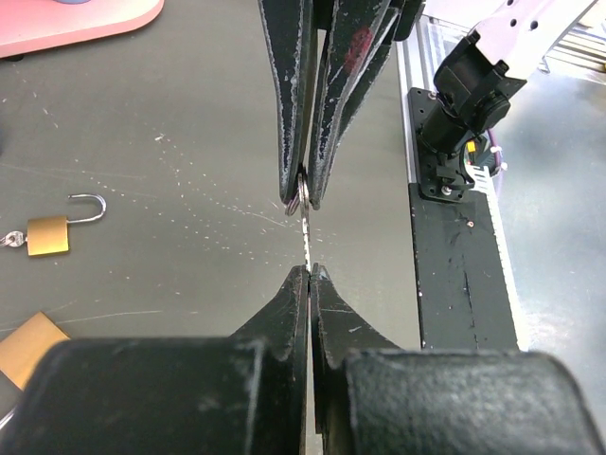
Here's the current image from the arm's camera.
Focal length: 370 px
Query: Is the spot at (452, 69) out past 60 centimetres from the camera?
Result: No
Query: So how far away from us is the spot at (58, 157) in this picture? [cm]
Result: I'd say 38 centimetres.
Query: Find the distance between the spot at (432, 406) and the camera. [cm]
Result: Around 3 centimetres.
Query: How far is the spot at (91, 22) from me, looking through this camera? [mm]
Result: 443 millimetres or so.
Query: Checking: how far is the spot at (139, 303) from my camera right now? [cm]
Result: 34 centimetres.
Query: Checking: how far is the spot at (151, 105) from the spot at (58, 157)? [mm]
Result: My estimate is 119 millimetres.
